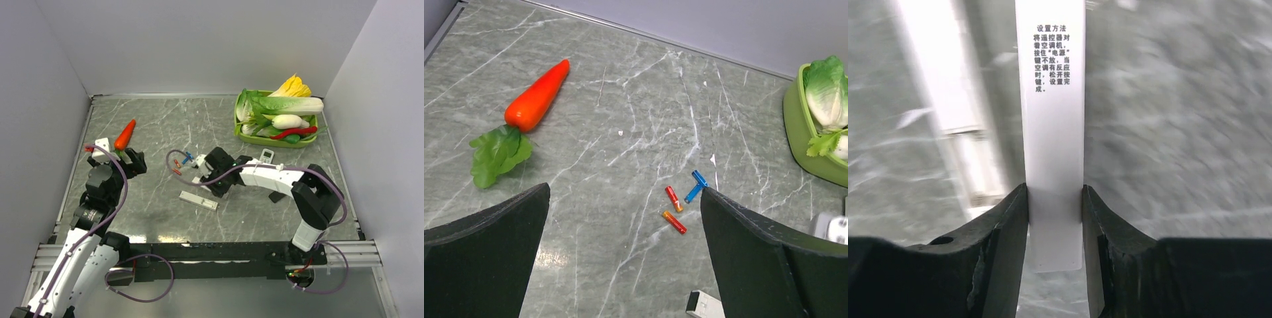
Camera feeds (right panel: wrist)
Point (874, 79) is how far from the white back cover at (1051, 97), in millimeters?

113 millimeters or so.

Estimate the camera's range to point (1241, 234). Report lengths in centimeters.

Depth: 19.5 centimeters.

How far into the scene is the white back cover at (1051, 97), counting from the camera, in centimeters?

Its depth is about 12.3 centimeters.

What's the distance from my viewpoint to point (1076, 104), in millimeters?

I'd estimate 125 millimeters.

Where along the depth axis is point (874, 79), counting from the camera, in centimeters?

It's roughly 16.0 centimeters from the lens.

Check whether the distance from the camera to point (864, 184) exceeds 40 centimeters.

Nope.

